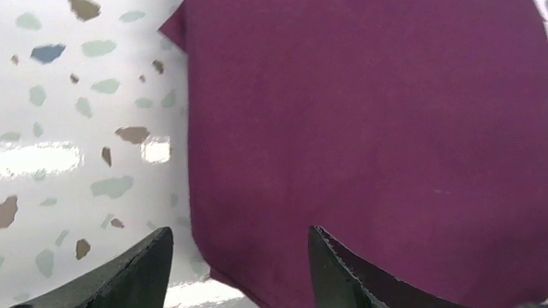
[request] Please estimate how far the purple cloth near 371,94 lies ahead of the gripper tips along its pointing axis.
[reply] 4.7 in more.
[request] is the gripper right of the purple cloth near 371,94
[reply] No
